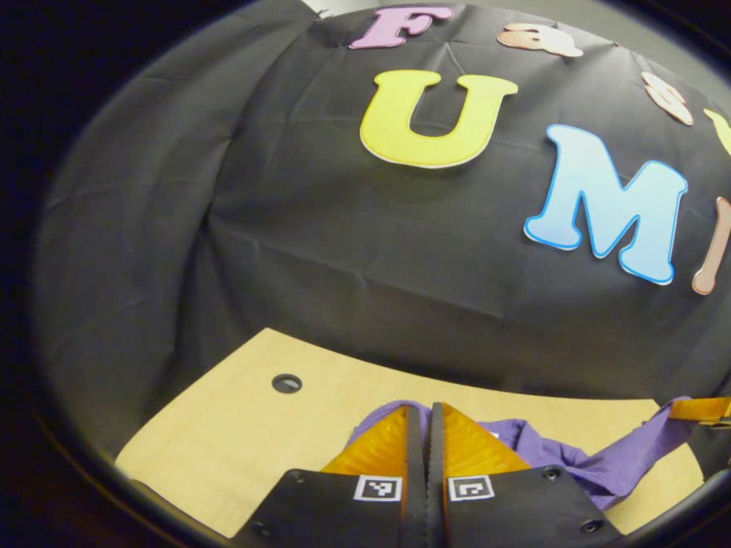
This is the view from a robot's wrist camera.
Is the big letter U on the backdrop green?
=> No, the letter U is yellow.
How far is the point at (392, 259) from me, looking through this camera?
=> That's 22.1 inches.
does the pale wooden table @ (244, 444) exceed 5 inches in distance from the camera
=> yes
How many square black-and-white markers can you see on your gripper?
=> There are two markers on my gripper.
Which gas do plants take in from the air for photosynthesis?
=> Carbon dioxide
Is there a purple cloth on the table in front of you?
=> Yes, there is.
